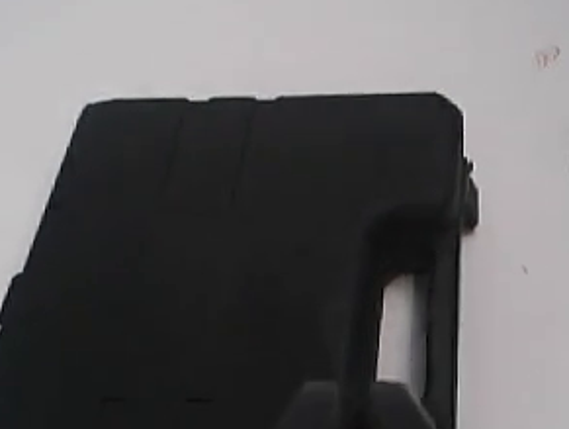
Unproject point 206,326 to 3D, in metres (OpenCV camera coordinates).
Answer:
(-0.036, 0.051, 0.445)

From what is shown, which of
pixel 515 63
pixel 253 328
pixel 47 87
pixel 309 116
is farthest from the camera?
pixel 47 87

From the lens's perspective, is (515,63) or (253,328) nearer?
(253,328)

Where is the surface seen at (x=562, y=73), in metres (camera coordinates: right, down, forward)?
(0.169, -0.086, 0.582)

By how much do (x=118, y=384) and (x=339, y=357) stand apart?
0.10m

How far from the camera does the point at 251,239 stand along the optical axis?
18.60 inches

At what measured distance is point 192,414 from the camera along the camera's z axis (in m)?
0.42

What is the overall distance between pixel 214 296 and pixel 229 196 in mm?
61

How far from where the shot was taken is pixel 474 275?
0.50 m

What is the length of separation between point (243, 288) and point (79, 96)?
0.803 ft

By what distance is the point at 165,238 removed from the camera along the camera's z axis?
1.583 ft

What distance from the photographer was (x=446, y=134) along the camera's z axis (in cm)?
49.7

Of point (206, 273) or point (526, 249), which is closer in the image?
point (206, 273)

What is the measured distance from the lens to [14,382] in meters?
0.44

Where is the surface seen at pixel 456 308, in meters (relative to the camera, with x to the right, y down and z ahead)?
(0.082, 0.045, 0.457)

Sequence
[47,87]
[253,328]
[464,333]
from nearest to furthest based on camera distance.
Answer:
[253,328], [464,333], [47,87]

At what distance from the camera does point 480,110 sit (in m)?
0.58

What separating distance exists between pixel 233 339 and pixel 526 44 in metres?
0.29

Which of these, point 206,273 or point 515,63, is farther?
point 515,63

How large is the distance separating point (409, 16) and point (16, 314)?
1.060 ft

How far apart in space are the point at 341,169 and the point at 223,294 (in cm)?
9.2

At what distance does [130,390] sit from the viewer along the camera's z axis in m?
0.43

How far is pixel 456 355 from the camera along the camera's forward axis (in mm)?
442
